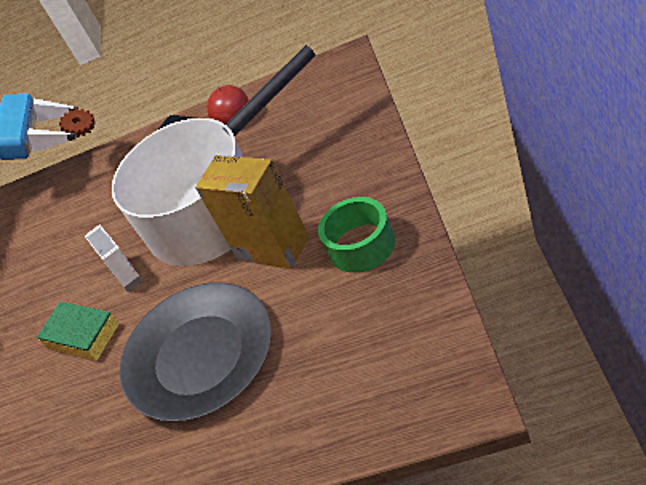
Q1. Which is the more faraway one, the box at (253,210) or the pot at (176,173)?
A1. pot

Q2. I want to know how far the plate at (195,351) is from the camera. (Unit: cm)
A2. 116.2

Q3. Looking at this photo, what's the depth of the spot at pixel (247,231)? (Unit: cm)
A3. 118.0

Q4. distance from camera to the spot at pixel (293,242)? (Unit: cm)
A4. 120.6

